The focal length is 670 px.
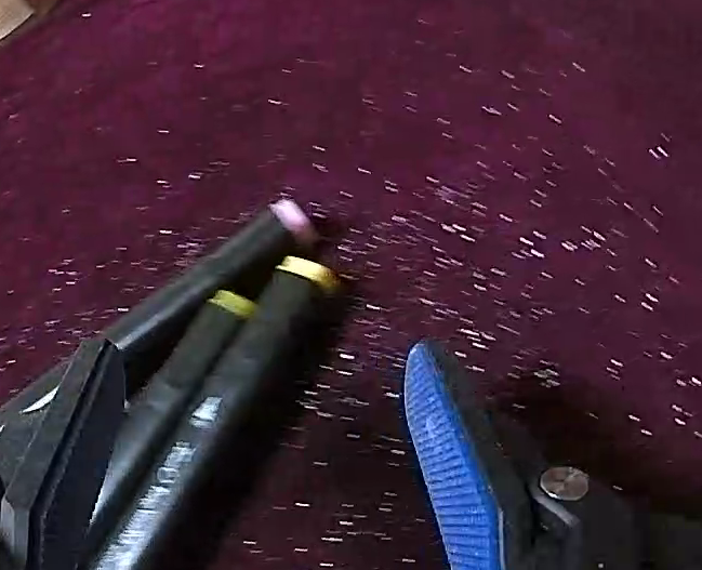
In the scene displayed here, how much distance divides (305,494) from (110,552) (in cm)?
4.7

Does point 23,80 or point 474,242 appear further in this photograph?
point 23,80

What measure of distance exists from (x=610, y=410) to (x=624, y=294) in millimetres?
28

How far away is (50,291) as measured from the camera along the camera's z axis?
223 mm

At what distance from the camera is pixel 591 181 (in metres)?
0.163

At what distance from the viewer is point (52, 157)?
273mm

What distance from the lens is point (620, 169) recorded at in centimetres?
16.1

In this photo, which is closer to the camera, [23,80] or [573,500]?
[573,500]

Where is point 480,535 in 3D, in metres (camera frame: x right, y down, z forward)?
(0.017, 0.032, 0.080)

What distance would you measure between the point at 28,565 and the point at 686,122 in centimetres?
17.0

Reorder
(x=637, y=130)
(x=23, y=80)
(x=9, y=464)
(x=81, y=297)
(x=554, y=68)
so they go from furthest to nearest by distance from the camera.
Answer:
(x=23, y=80)
(x=81, y=297)
(x=554, y=68)
(x=637, y=130)
(x=9, y=464)

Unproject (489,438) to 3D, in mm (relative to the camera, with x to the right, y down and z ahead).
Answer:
(20, 22, 93)

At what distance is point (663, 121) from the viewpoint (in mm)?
160

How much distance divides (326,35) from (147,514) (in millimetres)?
181

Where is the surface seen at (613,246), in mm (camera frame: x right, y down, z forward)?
(63, -8, 152)

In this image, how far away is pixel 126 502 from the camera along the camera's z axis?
146 millimetres

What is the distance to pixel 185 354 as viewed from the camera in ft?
0.539

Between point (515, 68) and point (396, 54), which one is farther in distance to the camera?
point (396, 54)

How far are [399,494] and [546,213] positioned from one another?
3.04 inches

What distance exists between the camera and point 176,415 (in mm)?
155

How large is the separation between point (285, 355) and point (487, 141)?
82 mm

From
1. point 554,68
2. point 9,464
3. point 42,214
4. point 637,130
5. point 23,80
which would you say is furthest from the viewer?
point 23,80

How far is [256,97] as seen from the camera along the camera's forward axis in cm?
23.6
